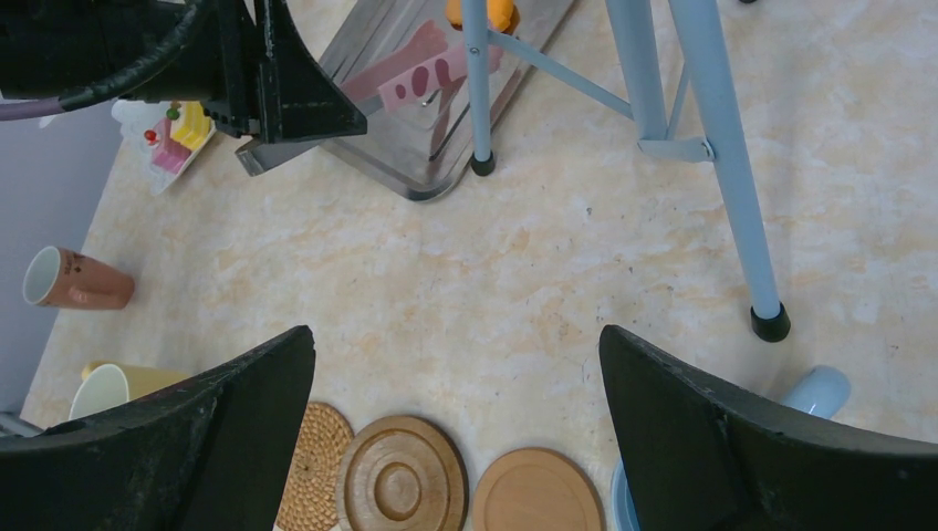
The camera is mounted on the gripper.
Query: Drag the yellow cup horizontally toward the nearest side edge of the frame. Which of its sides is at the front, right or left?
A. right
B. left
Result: B
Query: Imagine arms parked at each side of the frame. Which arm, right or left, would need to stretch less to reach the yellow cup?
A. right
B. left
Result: B
